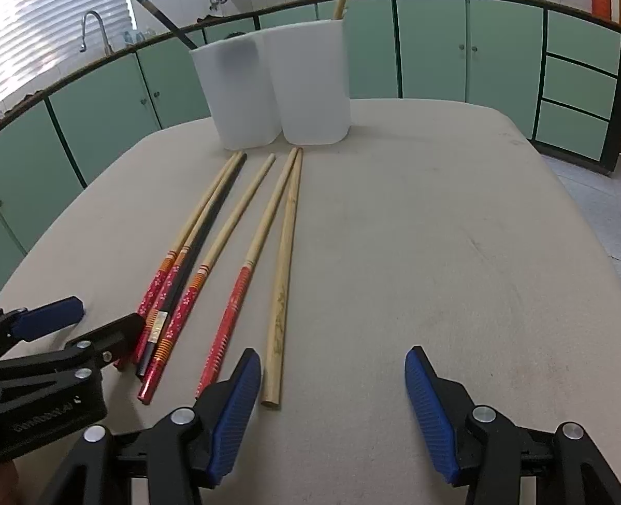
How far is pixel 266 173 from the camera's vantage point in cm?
27.4

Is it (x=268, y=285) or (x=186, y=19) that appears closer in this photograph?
(x=268, y=285)

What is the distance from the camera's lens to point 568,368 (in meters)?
0.099

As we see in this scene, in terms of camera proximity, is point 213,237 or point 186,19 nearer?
point 213,237

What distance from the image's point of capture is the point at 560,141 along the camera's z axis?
111.8cm

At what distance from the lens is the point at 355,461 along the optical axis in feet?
0.317

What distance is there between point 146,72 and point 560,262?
1.720 m

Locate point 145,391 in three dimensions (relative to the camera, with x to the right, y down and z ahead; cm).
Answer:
(-8.1, 6.5, 12.7)

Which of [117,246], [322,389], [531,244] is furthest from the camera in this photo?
[117,246]

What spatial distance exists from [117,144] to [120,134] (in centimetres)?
5.2

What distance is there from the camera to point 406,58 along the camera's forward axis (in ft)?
4.466

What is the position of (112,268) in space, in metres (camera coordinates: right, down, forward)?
(-0.156, 0.010, 0.215)

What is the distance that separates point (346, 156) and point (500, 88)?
143.2 cm

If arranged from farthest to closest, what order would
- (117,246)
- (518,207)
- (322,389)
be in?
(117,246) → (518,207) → (322,389)

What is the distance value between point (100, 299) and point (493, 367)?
242 millimetres

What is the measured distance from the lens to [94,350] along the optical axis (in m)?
0.113

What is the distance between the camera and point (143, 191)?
310 millimetres

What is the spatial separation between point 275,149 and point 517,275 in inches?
9.98

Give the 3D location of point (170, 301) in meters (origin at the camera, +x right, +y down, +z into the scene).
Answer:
(-0.082, 0.027, 0.171)

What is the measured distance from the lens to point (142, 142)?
47.4cm

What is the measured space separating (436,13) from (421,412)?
1.657 meters

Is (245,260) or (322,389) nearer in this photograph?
(322,389)

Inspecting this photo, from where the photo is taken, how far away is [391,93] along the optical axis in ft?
5.113
